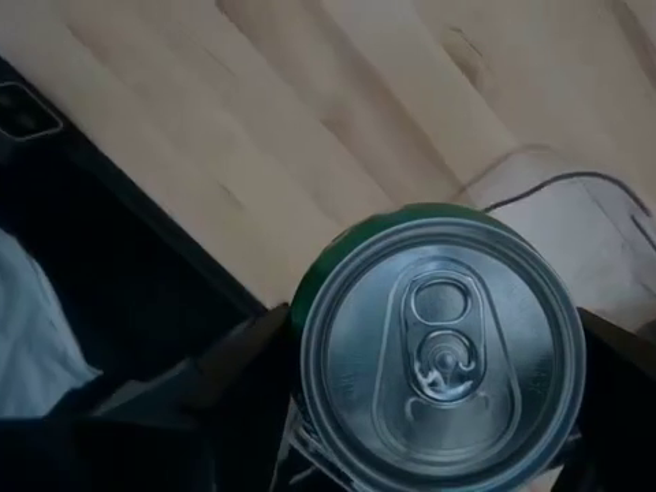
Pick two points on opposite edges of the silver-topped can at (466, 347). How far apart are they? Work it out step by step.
Actual size: about 5.6 cm
Opposite edges: (301, 347), (584, 347)
Size in pixels = 584 - 301 = 283 px
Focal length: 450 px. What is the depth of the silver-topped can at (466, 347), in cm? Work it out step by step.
Distance = focal length * actual size / size in pixels = 450 * 5.6 / 283 = 8.9 cm
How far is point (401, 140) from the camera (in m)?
0.308
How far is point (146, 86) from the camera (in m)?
0.319
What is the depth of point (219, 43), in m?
0.299
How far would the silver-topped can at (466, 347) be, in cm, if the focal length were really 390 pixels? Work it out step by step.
Distance = focal length * actual size / size in pixels = 390 * 5.6 / 283 = 7.7 cm
